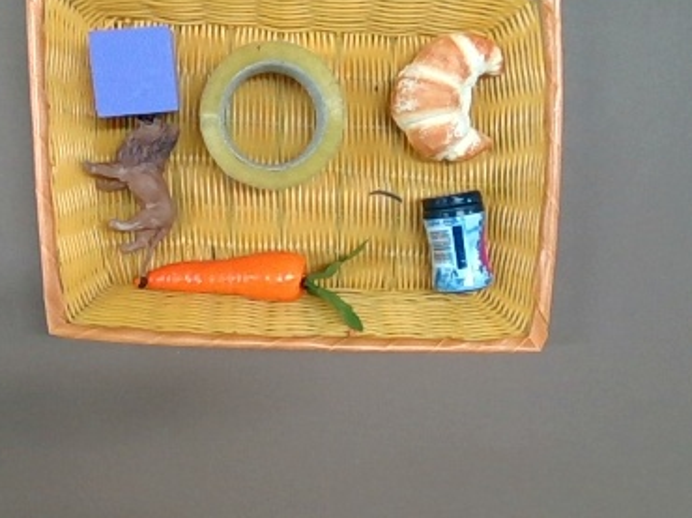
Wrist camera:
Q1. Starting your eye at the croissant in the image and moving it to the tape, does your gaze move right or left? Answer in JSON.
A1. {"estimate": "left"}

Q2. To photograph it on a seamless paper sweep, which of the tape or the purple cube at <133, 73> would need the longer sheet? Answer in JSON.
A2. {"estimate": "the tape"}

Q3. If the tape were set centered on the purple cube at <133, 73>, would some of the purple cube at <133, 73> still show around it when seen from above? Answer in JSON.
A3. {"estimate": "no"}

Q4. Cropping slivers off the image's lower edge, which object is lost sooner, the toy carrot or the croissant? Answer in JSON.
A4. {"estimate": "the toy carrot"}

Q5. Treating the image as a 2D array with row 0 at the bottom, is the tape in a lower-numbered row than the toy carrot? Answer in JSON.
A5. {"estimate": "no"}

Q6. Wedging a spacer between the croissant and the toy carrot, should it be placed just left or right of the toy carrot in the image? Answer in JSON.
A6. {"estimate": "right"}

